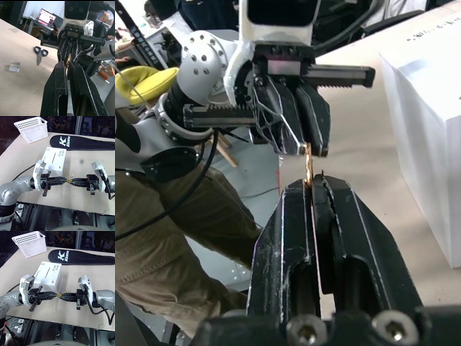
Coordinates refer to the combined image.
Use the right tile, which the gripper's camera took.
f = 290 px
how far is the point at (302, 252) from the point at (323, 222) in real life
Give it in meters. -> 0.013 meters.
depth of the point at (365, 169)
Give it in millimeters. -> 329 millimeters.
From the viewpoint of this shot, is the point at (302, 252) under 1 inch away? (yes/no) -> No.
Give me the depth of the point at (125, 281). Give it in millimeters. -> 534 millimeters.
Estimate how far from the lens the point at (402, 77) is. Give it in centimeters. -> 18.9 centimeters.
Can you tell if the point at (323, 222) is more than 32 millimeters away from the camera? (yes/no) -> Yes.
